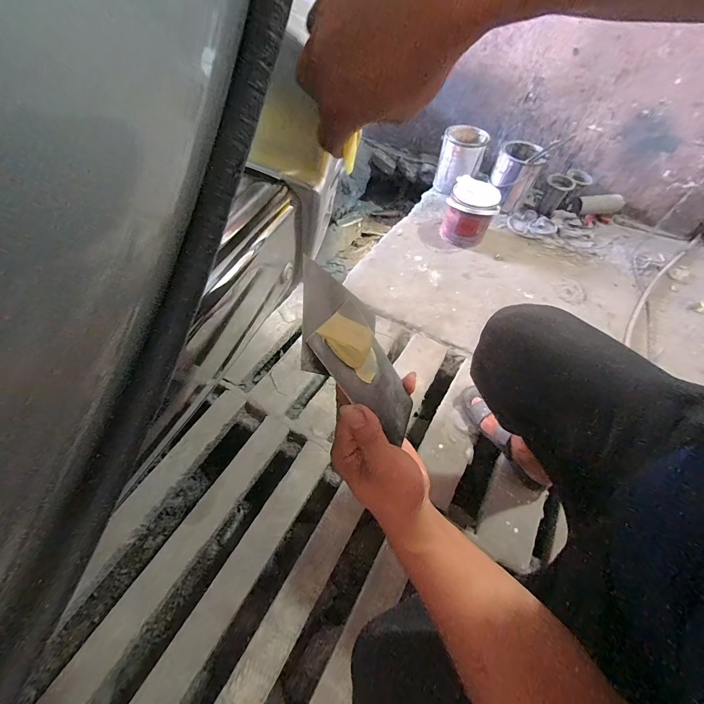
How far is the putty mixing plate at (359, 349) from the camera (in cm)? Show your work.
Endpoints: (305, 258), (400, 445)
Actual size ≈ 16.5 cm
Size in the image = sqrt((400 - 305)^2 + (445 - 258)^2) = 210 px
Focal length ≈ 330 px
Distance from the camera = focal length * actual size / size in the image = 330 * 16.5 / 210 = 25.9 cm
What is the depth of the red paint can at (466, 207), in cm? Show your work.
Endpoints: (485, 181), (452, 245)
Actual size ≈ 24.4 cm
Size in the image = sqrt((485 - 452)^2 + (245 - 181)^2) = 72 px
Distance from the camera = focal length * actual size / size in the image = 330 * 24.4 / 72 = 111.8 cm
